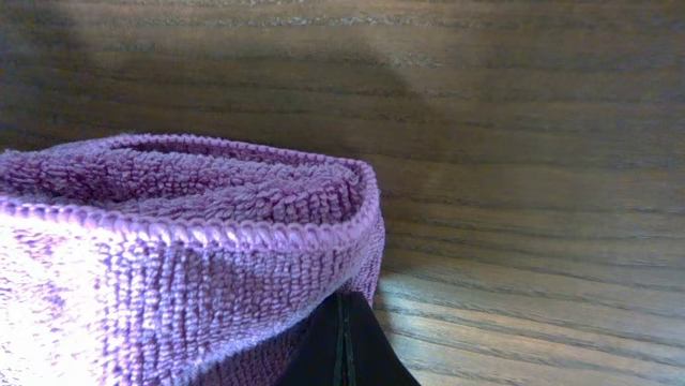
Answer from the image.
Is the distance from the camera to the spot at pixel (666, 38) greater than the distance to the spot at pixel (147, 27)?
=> No
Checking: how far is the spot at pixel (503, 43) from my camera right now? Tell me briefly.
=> Roughly 82 mm from the viewpoint.
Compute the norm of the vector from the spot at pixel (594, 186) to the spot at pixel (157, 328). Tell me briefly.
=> Looks like 108 mm.
